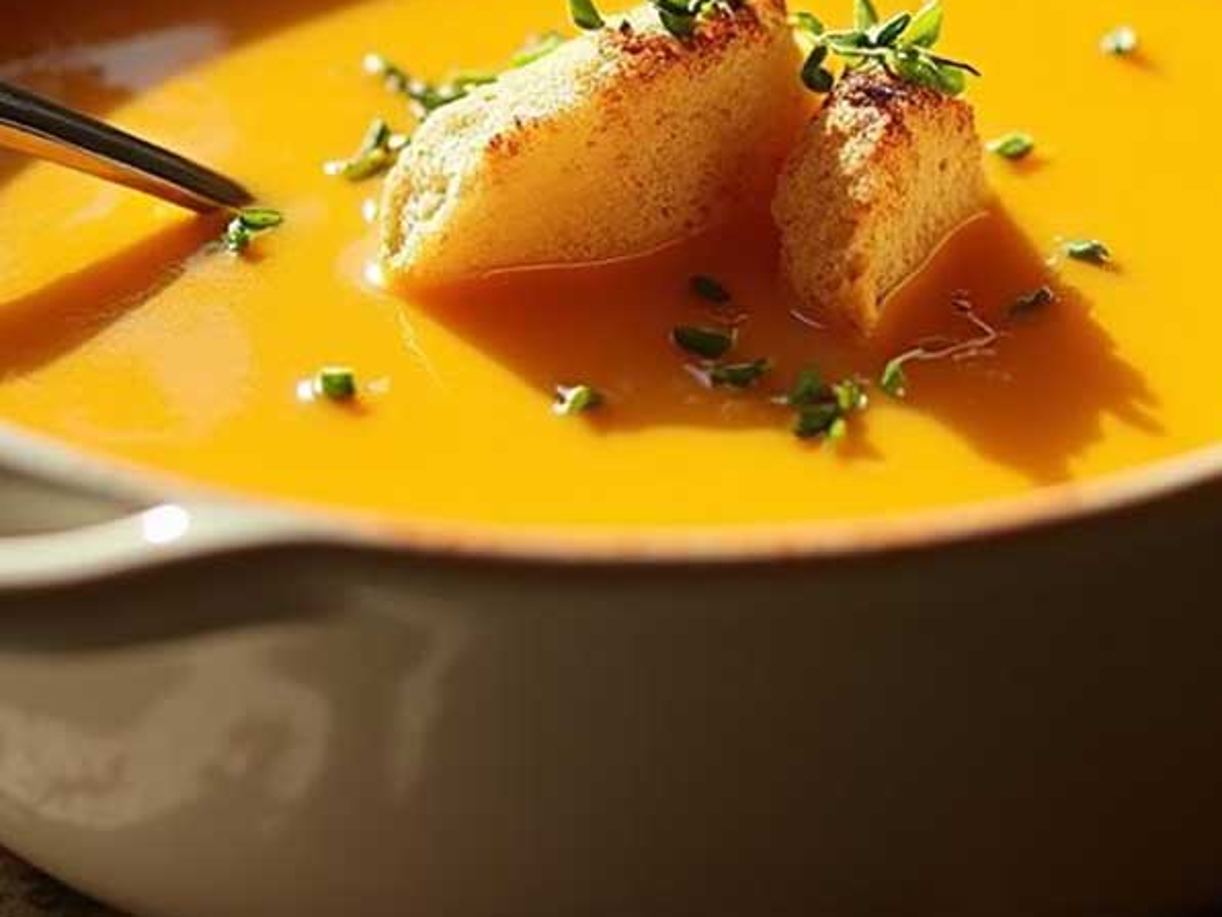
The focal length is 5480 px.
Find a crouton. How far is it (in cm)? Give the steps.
Position in the image: (597, 148)
Endpoints: (382, 236), (796, 68)
Apparent span = sqrt((796 - 382)^2 + (236 - 68)^2) = 447 px
Real span: about 3.7 cm
Distance = focal length * real span / apparent span = 5480 * 3.7 / 447 = 45.4 cm
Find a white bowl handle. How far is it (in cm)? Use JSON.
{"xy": [85, 583], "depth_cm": 38.7}
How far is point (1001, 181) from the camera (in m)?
0.47
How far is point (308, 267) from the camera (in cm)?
45.9
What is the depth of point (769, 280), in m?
0.46
